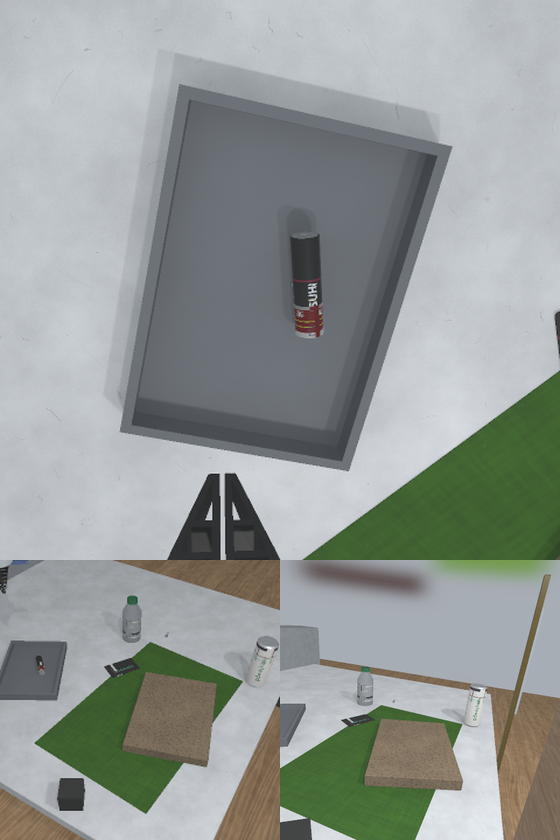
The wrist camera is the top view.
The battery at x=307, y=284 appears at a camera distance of 33cm.
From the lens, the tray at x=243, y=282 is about 34cm away.
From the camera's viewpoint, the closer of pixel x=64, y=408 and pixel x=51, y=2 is pixel x=51, y=2.
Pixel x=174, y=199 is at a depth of 32cm.
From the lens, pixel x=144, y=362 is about 35cm away.
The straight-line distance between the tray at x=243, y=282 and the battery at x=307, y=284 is 4cm.
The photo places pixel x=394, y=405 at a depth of 38cm.
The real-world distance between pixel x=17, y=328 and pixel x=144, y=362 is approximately 9cm.
